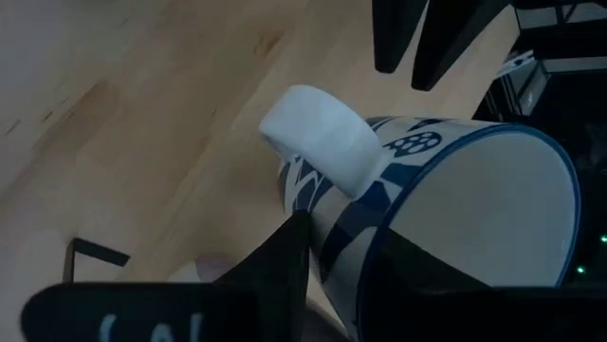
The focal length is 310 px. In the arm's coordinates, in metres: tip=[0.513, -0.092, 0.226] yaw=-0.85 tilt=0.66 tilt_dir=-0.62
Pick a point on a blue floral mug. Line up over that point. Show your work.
Blue floral mug: at (462, 184)
Where the gripper would land: (234, 183)
Gap right in the picture ≈ 0.050 m
Gap up in the picture ≈ 0.012 m
Picture right, in the arm's axes = (cos(yaw), sin(yaw)) = (cos(-0.85), sin(-0.85)) = (0.660, -0.751)
Picture up, in the arm's axes = (-sin(yaw), cos(yaw)) = (0.751, 0.660)
Move = gap right × picture right + gap up × picture up = 0.050 × (0.660, -0.751) + 0.012 × (0.751, 0.660) = (0.042, -0.030) m
New position = tip + move = (0.513, -0.092) + (0.042, -0.030) = (0.555, -0.122) m
Length of the move = √(0.042² + (-0.030)²) = 0.052 m
Already lined up (within 0.02 m)? 0.052 ≥ 0.02, so no
